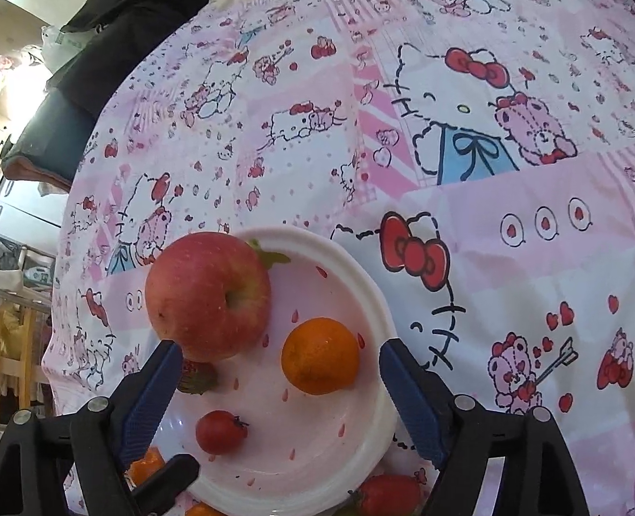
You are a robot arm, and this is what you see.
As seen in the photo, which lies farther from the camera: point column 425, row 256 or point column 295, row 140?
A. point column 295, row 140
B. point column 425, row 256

A

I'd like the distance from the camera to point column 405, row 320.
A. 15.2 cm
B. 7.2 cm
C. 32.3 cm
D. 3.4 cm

A

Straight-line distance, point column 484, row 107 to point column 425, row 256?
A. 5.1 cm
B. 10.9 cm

B

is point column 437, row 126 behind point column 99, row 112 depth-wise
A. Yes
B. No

B

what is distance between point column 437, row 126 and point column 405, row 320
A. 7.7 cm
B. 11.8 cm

B

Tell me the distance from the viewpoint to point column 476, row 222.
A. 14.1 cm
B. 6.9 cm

A

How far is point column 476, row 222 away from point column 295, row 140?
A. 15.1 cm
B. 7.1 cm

A

